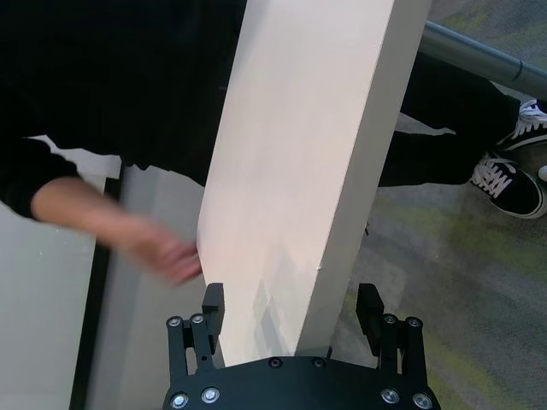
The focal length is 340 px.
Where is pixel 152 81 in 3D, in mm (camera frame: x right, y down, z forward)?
(-186, -202, 530)

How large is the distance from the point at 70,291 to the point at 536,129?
152.1 cm

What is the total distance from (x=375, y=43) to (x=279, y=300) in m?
0.122

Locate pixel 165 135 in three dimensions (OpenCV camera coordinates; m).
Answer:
(-0.185, -0.130, 0.594)

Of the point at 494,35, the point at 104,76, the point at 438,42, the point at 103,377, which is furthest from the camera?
the point at 103,377

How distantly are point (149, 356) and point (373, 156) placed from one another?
1518 mm

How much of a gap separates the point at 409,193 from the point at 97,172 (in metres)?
1.127

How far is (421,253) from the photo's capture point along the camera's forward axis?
3.604 feet

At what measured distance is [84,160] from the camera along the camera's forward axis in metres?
1.168

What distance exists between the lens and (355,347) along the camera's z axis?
1.388 meters

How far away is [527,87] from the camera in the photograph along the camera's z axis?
0.366 metres

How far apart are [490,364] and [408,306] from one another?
303 mm

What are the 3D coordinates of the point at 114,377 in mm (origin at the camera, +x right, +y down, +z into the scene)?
(-636, 694, 1367)

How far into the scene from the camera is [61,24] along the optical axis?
46.1cm

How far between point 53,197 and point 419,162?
2.491ft

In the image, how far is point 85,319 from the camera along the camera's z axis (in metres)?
1.284

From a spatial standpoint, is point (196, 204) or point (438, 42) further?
point (196, 204)

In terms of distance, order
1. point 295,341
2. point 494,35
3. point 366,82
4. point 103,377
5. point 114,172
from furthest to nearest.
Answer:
point 103,377 → point 114,172 → point 494,35 → point 295,341 → point 366,82

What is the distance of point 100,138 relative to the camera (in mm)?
594

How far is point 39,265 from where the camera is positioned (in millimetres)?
1199

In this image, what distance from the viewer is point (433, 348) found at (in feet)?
3.244

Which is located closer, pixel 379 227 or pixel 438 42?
pixel 438 42

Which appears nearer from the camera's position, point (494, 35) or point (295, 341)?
point (295, 341)
